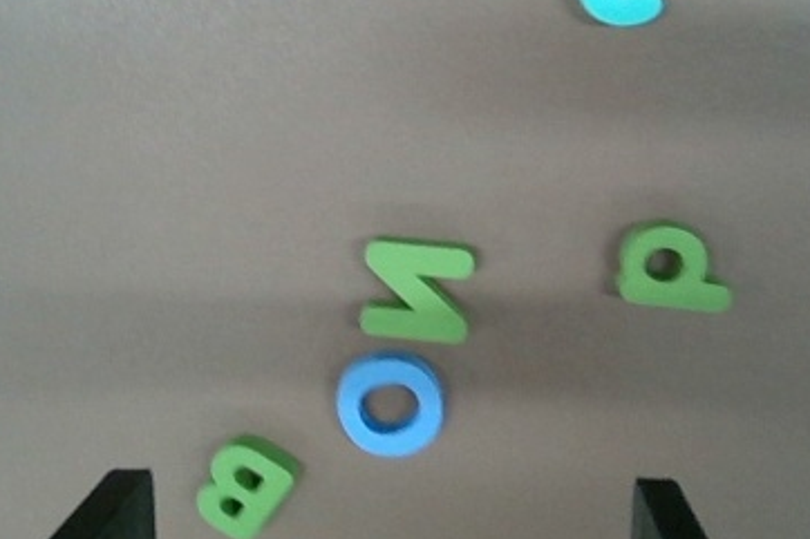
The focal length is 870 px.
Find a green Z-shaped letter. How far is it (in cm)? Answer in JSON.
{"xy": [428, 318], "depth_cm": 26.1}
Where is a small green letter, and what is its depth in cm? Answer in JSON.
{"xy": [253, 475], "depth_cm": 28.0}
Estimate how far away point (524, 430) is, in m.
0.275
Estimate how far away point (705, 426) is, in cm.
27.3
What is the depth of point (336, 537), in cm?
28.5
